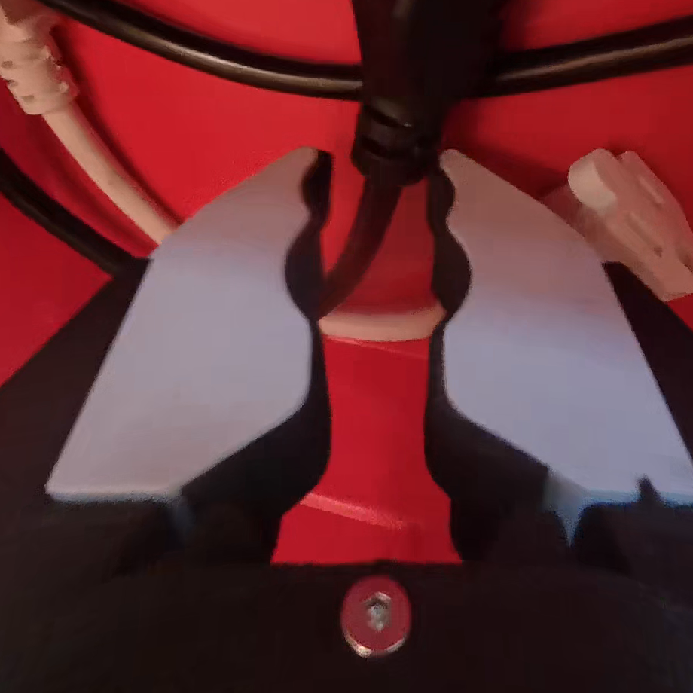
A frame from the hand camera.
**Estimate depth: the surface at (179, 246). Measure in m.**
0.097 meters

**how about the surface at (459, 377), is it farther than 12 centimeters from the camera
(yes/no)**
No

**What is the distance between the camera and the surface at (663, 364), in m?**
0.078 meters

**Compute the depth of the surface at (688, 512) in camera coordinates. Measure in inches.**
2.6 inches

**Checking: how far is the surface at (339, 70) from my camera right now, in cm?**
12.1 centimeters

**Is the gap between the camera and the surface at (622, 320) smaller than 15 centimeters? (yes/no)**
Yes

